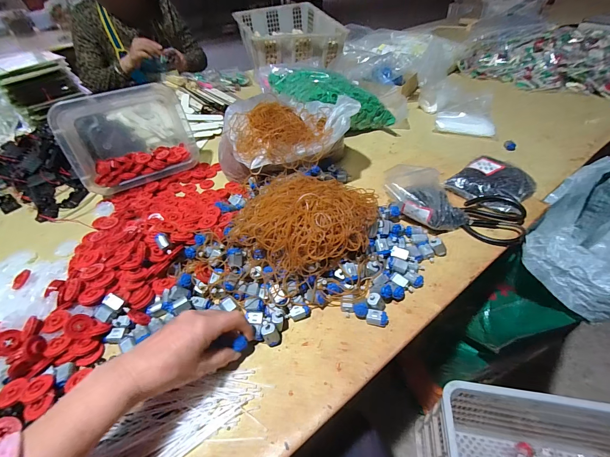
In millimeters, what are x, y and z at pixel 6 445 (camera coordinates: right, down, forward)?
(-226, 164, 219)

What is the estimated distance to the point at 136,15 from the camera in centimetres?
107.1

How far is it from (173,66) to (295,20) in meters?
0.570

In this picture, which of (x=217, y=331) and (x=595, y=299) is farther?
(x=595, y=299)

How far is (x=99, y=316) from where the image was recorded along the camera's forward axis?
0.398m

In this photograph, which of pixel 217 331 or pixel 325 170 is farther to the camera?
pixel 325 170

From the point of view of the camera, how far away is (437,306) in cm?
40.7

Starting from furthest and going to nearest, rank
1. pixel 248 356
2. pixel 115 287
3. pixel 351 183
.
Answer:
pixel 351 183 → pixel 115 287 → pixel 248 356

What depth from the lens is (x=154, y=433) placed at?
315 millimetres

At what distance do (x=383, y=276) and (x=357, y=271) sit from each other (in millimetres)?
40

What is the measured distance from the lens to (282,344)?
1.270 feet

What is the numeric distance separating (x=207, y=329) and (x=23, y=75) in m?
0.858

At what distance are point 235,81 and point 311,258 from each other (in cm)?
89.6

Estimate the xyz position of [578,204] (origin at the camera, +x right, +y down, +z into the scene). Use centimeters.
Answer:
(54.8, -4.9, 58.2)

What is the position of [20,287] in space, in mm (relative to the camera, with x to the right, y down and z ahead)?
(-429, 88, 438)

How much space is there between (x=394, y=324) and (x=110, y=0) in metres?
1.357

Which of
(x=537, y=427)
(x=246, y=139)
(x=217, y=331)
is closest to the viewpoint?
(x=217, y=331)

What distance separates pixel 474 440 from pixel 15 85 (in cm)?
156.2

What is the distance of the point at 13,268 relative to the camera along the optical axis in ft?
1.571

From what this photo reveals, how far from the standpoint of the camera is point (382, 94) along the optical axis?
2.843 ft

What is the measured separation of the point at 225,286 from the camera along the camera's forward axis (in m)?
0.421

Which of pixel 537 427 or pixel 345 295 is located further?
pixel 537 427

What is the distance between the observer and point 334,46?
3.393 ft
